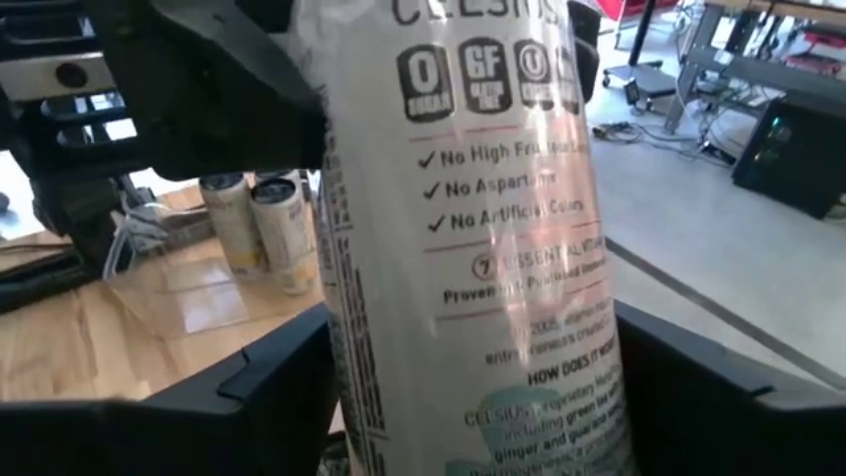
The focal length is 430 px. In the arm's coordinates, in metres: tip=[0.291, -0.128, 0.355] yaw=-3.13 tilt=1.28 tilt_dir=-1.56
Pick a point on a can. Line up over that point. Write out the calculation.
Can: pixel (463, 238)
Where the gripper would land: (471, 310)
Offset right in the picture ≈ -0.006 m
Offset up in the picture ≈ -0.024 m (measured parallel to the ground, though from here the point appears above the landing spot)
Picture right, in the arm's axes = (cos(yaw), sin(yaw)) = (cos(-3.13), sin(-3.13)) = (-1.000, -0.012)
Picture up, in the arm's axes = (-sin(yaw), cos(yaw)) = (0.012, -1.000)
Move = offset right × picture right + offset up × picture up = -0.006 × (-1.000, -0.012) + (-0.024) × (0.012, -1.000) = (0.006, 0.024) m
Target = tip + move = (0.291, -0.128) + (0.006, 0.024) = (0.297, -0.104) m
Distance to move = √(0.006² + 0.024²) = 0.025 m
Lined up to begin with (within 0.02 m)? 0.025 ≥ 0.02, so no
